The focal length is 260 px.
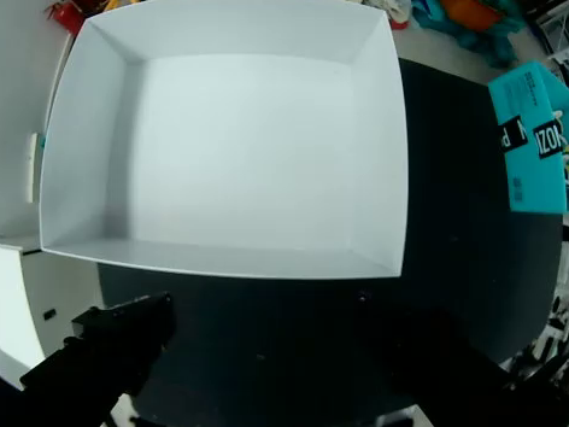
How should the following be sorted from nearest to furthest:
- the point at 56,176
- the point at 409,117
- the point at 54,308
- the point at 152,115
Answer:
the point at 56,176 → the point at 152,115 → the point at 409,117 → the point at 54,308

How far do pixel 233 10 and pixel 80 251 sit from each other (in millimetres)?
328

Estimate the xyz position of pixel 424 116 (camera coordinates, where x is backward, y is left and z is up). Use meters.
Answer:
(-0.364, -0.242, 0.162)

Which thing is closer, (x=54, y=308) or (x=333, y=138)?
(x=333, y=138)

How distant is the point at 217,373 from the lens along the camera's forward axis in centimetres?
34.4

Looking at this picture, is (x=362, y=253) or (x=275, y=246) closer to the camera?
(x=362, y=253)

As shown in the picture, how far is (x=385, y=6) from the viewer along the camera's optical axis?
0.956 m

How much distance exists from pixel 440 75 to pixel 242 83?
371 millimetres

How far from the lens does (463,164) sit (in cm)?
37.4

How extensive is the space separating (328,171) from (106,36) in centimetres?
38.4

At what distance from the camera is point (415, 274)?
36.8cm

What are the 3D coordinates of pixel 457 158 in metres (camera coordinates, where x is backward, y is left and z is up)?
(-0.372, -0.312, 0.095)

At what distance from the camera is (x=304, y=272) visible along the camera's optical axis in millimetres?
222

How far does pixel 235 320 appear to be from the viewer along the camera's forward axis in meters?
0.344

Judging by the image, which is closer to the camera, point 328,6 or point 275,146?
point 328,6

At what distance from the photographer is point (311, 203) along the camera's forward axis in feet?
1.146

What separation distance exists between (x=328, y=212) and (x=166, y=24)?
345mm

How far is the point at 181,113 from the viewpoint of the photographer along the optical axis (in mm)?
328

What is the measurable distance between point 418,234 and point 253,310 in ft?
0.916

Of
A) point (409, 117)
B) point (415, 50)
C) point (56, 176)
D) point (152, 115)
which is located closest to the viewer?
point (56, 176)

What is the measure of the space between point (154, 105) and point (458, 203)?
525 mm

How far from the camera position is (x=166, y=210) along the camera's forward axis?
33.1 centimetres

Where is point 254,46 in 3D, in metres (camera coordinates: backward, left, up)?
(-0.314, 0.038, 0.244)
